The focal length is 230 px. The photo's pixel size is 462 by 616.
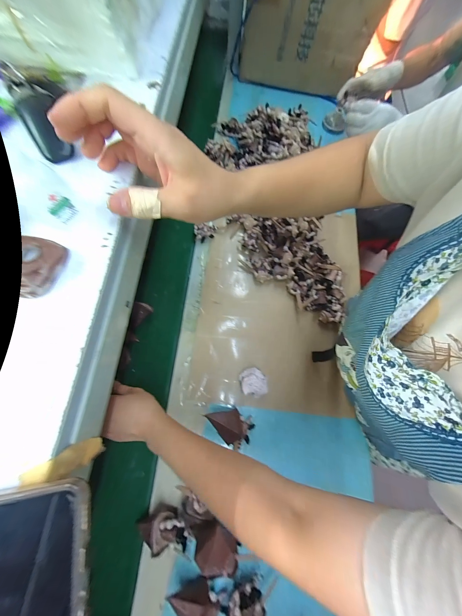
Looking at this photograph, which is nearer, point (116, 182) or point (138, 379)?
point (116, 182)

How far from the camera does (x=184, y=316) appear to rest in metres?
0.55

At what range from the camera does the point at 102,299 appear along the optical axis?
183mm

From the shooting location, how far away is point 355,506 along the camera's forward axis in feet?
0.73

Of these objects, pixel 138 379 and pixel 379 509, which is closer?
pixel 379 509

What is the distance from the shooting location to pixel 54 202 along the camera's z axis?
0.17 meters

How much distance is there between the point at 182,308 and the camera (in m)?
0.57

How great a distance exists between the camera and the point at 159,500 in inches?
17.59

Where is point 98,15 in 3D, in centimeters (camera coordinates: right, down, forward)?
(-11.4, -25.2, 19.8)

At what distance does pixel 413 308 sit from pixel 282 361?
35.1 centimetres

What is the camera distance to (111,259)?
19.1 centimetres

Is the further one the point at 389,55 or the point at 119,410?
the point at 389,55

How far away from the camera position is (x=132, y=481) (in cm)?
44.8

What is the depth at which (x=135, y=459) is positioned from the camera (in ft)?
1.51

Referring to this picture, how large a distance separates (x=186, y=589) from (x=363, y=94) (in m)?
1.13

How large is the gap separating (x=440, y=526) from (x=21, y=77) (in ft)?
1.54

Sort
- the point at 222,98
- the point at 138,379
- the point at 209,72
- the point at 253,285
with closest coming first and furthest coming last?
the point at 138,379 → the point at 253,285 → the point at 222,98 → the point at 209,72

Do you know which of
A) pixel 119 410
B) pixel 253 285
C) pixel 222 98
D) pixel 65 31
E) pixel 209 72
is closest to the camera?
pixel 65 31

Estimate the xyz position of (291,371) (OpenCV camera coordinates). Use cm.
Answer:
(13.7, 14.4, 52.4)

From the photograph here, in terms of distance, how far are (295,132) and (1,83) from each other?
1.796ft

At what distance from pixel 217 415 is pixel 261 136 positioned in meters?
0.74

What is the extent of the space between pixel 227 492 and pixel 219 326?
323 mm

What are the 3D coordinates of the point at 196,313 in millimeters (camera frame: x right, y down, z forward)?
(-83, 13, 549)
